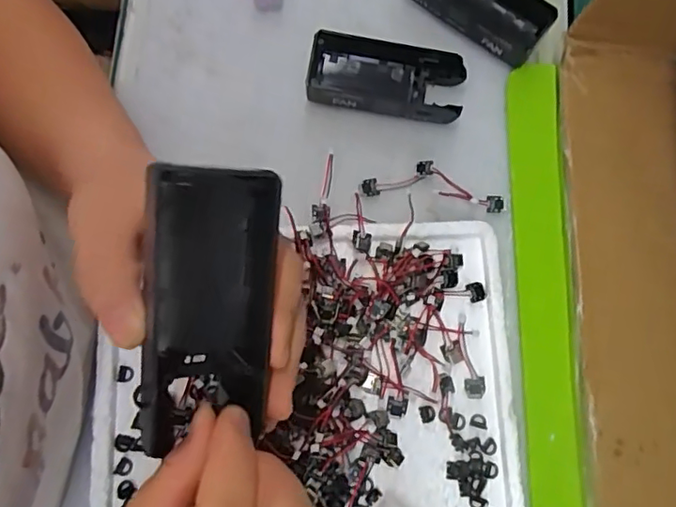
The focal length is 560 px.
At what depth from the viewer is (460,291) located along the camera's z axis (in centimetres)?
36.3

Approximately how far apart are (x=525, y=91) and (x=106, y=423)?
0.359 meters

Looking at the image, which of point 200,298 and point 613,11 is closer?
point 200,298

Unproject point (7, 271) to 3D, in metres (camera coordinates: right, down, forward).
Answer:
(-0.142, 0.008, 0.242)

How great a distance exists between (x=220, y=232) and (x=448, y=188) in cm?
21.4

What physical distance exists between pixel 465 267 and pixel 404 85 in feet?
0.467

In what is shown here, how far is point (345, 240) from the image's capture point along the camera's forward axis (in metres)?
0.366

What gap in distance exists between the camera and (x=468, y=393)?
1.152 ft

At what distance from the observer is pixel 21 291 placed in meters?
0.249

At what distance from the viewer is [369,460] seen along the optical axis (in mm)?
340

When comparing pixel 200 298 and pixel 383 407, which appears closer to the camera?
pixel 200 298

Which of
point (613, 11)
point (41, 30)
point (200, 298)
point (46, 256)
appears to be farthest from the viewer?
point (613, 11)

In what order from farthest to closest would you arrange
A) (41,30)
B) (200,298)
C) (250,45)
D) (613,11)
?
1. (250,45)
2. (613,11)
3. (41,30)
4. (200,298)

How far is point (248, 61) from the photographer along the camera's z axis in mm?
413

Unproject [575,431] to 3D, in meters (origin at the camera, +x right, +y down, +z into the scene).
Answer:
(0.148, 0.111, 0.351)

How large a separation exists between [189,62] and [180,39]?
0.019 metres

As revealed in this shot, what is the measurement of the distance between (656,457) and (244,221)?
0.995ft

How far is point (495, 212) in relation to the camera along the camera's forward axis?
39.2 cm

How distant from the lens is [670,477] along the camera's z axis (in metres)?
0.349

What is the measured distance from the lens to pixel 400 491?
1.112 ft

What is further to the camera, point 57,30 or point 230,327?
point 57,30

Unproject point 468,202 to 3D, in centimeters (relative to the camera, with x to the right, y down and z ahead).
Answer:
(9.1, -3.6, 39.4)

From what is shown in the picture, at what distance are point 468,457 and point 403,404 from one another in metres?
0.052
